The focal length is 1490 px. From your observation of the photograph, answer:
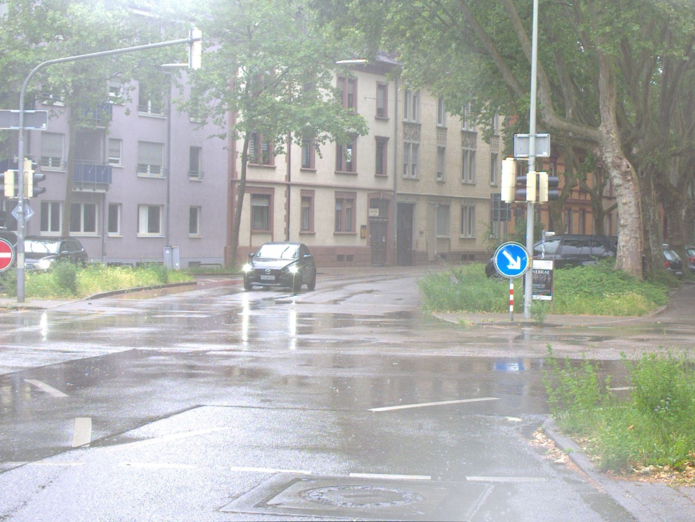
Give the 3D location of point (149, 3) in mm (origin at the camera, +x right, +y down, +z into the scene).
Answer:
(-7453, -9619, 55888)

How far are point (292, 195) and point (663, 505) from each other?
224ft

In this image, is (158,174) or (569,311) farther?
(158,174)

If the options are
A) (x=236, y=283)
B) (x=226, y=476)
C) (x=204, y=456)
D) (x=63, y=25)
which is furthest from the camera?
(x=236, y=283)

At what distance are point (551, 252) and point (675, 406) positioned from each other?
654 inches

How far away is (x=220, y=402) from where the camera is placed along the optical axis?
41.7 feet

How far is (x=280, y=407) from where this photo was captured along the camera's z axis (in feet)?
41.0

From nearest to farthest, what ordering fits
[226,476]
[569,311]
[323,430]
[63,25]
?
[226,476]
[323,430]
[569,311]
[63,25]

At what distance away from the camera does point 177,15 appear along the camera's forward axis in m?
56.0

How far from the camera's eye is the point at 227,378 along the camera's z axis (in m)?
14.7

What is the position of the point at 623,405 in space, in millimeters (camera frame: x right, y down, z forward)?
(2120, 1097, 11433)

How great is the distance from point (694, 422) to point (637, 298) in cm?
2252

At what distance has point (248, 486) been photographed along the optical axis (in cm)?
873

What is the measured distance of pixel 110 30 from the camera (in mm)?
50576

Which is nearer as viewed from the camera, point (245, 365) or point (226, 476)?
point (226, 476)

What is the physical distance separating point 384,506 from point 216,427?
3.15 meters

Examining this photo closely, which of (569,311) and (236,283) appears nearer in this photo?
(569,311)

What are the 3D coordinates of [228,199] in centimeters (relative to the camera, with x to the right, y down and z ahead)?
(-578, -295, 7209)

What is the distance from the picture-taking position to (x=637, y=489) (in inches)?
353

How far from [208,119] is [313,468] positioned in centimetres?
5612

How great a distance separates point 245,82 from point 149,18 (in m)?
10.4

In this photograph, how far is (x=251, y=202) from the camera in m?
67.5

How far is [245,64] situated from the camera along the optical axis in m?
63.8
